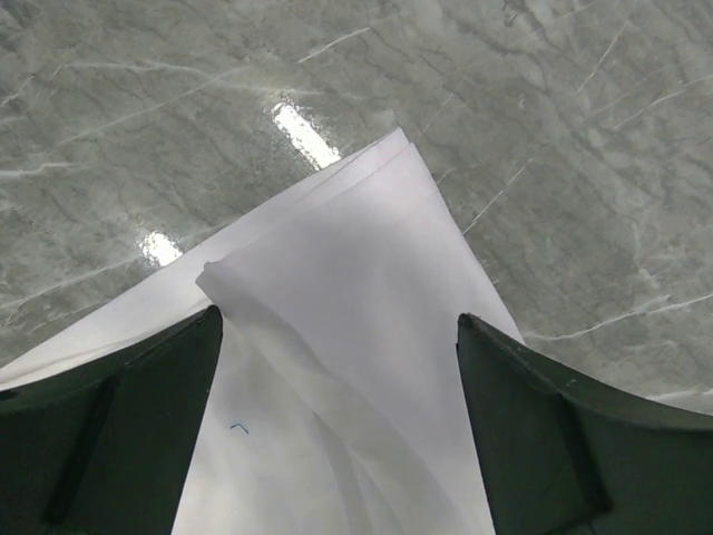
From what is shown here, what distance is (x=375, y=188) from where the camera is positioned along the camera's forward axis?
0.577ft

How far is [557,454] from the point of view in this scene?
0.07 m

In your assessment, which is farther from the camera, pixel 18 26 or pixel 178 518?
pixel 178 518

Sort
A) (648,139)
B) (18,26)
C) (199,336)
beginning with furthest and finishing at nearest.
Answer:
1. (648,139)
2. (18,26)
3. (199,336)

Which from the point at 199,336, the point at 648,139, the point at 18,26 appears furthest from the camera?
the point at 648,139

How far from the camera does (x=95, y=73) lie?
164mm

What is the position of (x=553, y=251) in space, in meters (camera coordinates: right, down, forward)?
(0.087, -0.008, 0.190)

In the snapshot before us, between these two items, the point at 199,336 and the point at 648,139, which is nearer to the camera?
the point at 199,336

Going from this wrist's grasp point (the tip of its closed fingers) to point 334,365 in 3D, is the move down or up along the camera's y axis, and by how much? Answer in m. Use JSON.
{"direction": "down", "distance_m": 0.023}

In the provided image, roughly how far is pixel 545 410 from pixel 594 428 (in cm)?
1.7

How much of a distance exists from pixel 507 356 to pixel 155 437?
0.09 meters

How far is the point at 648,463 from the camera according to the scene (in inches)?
2.05

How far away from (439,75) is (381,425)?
0.494ft

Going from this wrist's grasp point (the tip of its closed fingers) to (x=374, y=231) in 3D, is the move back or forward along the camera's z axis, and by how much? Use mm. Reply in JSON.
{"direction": "forward", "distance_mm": 29}

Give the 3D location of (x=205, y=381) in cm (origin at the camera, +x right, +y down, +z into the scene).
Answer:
(-4.7, 3.5, 13.6)

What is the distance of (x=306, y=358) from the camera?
186mm

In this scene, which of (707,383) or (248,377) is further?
(707,383)

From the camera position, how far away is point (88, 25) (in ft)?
0.53

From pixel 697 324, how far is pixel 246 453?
0.21 meters

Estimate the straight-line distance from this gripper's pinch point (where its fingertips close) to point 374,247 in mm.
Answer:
44

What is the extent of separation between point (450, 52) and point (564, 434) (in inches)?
6.06

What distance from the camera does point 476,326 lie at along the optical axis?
12.9 centimetres

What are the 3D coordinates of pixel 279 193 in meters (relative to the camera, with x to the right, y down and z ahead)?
(-0.031, -0.031, 0.177)

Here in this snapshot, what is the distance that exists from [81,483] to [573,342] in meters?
0.19

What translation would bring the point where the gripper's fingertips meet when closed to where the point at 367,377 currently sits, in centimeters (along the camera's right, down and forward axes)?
(1.1, 2.9, 4.1)

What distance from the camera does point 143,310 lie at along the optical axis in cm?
17.6

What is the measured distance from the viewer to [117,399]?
86mm
